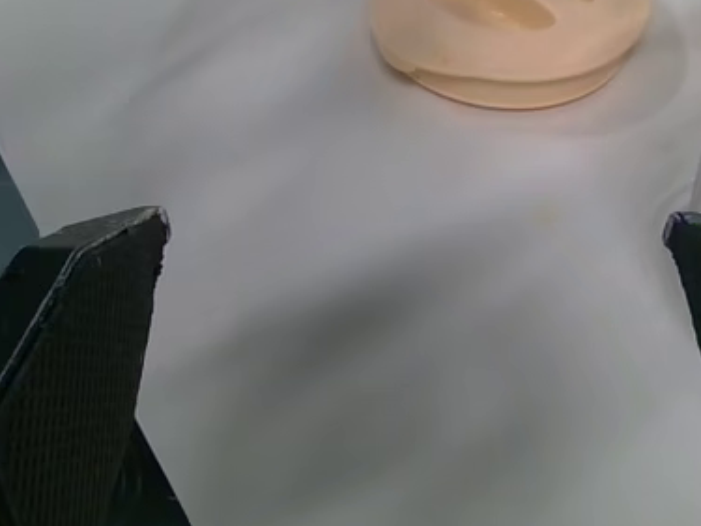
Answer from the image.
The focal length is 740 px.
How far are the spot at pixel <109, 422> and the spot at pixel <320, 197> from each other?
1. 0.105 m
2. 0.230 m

2.

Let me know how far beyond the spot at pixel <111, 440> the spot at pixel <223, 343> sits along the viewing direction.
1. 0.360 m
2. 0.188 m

2.

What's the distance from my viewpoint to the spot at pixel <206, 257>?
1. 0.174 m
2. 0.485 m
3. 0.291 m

3.

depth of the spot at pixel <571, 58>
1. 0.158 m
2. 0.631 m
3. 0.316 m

3.

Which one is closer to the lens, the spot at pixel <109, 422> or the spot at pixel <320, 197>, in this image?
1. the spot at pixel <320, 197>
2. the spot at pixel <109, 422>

2.

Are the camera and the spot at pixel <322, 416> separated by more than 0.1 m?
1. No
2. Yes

2.

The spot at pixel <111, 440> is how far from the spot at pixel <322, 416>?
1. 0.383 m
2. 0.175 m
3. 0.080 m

2.

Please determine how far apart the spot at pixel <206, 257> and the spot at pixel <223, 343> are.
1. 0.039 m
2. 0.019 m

1.

